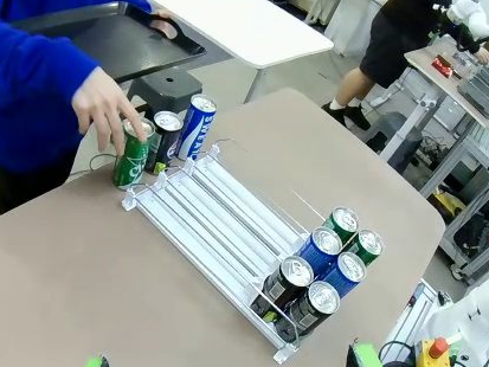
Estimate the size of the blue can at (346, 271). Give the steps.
Real size: about 5.9 cm
Edges: (333, 287), (358, 258)
Size in pixels = sqrt((358 - 333)^2 + (287 - 258)^2) = 38 px
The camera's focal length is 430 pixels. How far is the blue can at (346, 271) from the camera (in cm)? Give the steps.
Depth = focal length * real size / size in pixels = 430 * 5.9 / 38 = 66.8 cm
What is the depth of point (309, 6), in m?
3.729
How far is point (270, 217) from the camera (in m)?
0.820
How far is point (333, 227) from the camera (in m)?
0.667
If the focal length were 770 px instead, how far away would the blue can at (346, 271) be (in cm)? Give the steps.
Depth = focal length * real size / size in pixels = 770 * 5.9 / 38 = 119.6 cm
